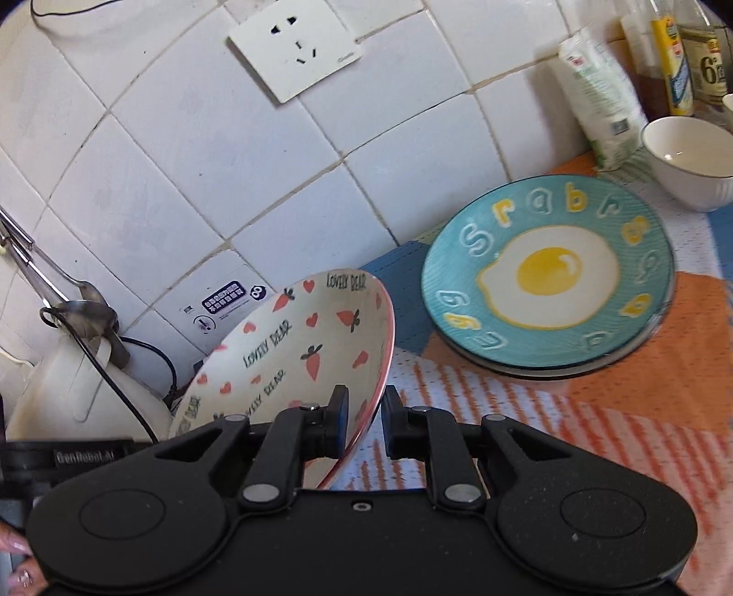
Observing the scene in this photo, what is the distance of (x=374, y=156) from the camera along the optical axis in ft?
0.99

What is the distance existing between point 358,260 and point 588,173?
283 mm

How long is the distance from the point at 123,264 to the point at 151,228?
0.228ft

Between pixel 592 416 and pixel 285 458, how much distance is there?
175mm

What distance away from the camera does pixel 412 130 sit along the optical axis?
11.33 inches

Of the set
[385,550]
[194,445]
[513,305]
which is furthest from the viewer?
[513,305]

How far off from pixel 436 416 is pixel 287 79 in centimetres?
29.1

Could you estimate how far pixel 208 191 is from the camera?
29.8 cm

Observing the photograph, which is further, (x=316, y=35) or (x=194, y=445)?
(x=316, y=35)

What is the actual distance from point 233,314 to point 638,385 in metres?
0.41

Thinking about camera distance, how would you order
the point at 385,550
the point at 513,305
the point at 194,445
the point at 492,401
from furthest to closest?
1. the point at 513,305
2. the point at 492,401
3. the point at 194,445
4. the point at 385,550

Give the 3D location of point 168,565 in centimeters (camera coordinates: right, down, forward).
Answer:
(-2.8, 3.7, 3.3)

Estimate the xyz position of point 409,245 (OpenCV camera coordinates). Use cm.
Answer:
(5.1, -7.2, 34.9)

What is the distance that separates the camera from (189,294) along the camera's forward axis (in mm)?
372

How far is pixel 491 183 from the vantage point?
0.33 m

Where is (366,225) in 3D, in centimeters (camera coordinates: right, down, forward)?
(0.5, -9.4, 35.0)

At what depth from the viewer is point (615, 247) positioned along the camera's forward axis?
19.9 cm

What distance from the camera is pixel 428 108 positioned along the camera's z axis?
0.904 ft

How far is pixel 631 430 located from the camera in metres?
0.13

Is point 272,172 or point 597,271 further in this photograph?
point 272,172

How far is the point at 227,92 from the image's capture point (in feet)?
0.78

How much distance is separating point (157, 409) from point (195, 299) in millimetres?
150

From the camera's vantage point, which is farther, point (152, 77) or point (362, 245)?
point (362, 245)
